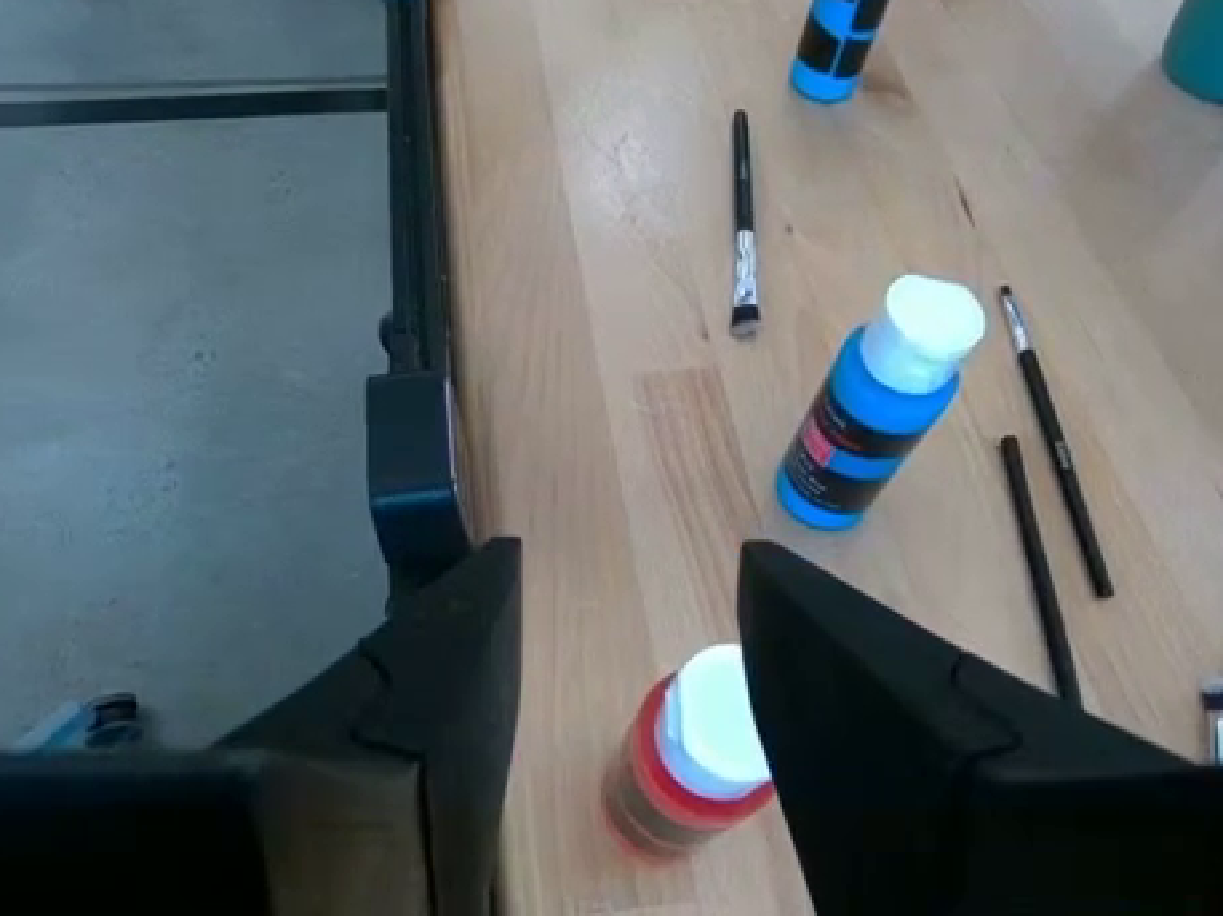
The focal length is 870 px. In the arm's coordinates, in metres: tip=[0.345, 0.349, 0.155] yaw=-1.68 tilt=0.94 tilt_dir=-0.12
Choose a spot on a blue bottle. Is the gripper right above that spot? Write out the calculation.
Blue bottle: pixel (861, 412)
Spot straight below the gripper: (590, 815)
Error right in the picture: about 0.077 m
Error up in the picture: about 0.097 m
Picture right, in the arm's axes = (cos(yaw), sin(yaw)) = (cos(-1.68), sin(-1.68)) = (-0.109, -0.994)
Picture up, in the arm's axes = (-sin(yaw), cos(yaw)) = (0.994, -0.109)
Move = error right * picture right + error up * picture up = 0.077 * (-0.109, -0.994) + 0.097 * (0.994, -0.109) = (0.088, -0.087) m
New position = tip + move = (0.345, 0.349) + (0.088, -0.087) = (0.433, 0.262) m
Distance to move = sqrt(0.088^2 + (-0.087)^2) = 0.124 m
Lined up (within 0.02 m)? 0.124 >= 0.02, so no
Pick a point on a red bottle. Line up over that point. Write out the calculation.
Red bottle: pixel (684, 741)
Spot straight below the gripper: (590, 815)
Error right in the picture: about 0.014 m
Error up in the picture: about -0.003 m
Picture right, in the arm's axes = (cos(yaw), sin(yaw)) = (cos(-1.68), sin(-1.68)) = (-0.109, -0.994)
Picture up, in the arm's axes = (-sin(yaw), cos(yaw)) = (0.994, -0.109)
Move = error right * picture right + error up * picture up = 0.014 * (-0.109, -0.994) + (-0.003) * (0.994, -0.109) = (-0.005, -0.014) m
New position = tip + move = (0.345, 0.349) + (-0.005, -0.014) = (0.340, 0.335) m
Distance to move = sqrt((-0.005)^2 + (-0.014)^2) = 0.015 m
Lined up to begin with (within 0.02 m)? 0.015 < 0.02, so yes
